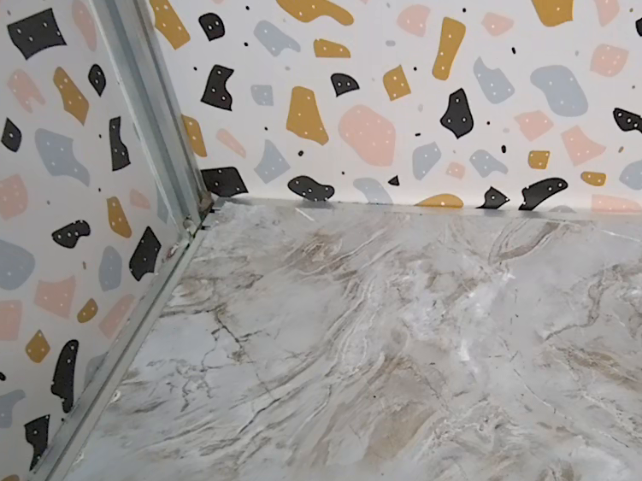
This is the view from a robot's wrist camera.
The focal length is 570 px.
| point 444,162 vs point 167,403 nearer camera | Point 167,403. |
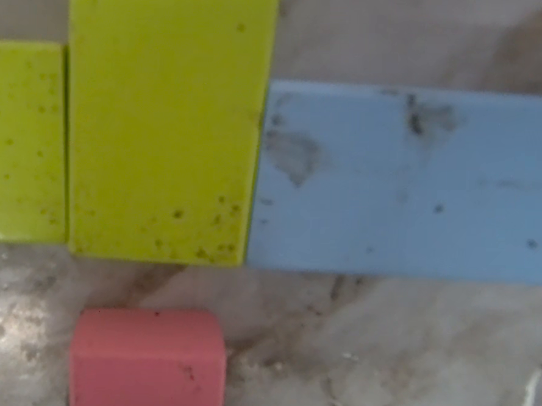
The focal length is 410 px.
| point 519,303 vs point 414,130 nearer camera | Point 414,130. |
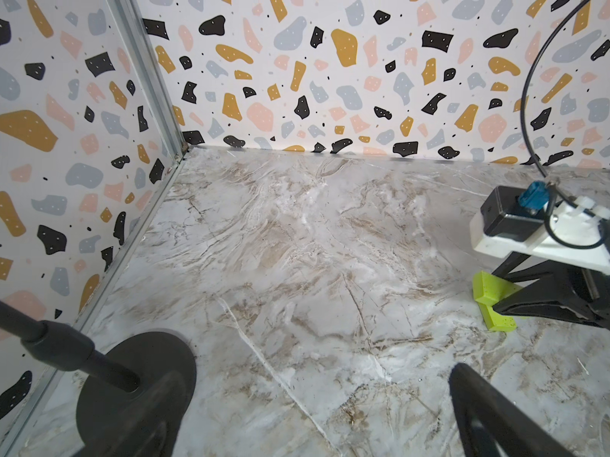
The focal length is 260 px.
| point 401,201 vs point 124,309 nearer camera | Point 124,309. |
